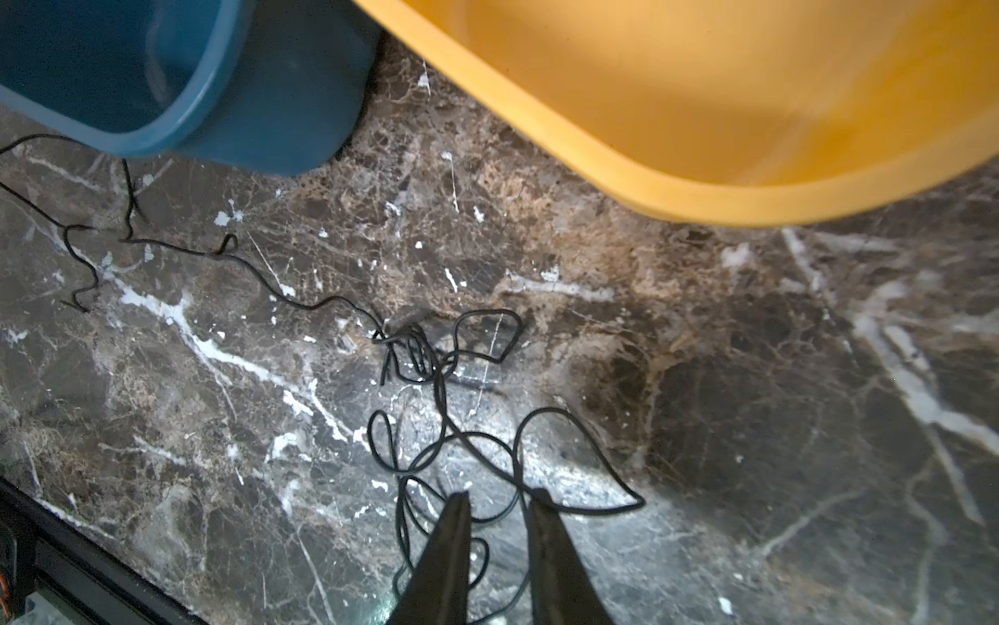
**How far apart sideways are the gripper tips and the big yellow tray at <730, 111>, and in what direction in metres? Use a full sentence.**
Measured left/right from the fingertips, the big yellow tray at <730, 111> sits 0.075 meters to the right.

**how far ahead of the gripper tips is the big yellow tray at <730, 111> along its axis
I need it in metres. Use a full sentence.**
The fingertips would draw level with the big yellow tray at <730, 111> after a forward move of 0.063 meters.

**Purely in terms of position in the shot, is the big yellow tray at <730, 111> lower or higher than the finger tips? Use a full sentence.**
The big yellow tray at <730, 111> is higher in the shot.

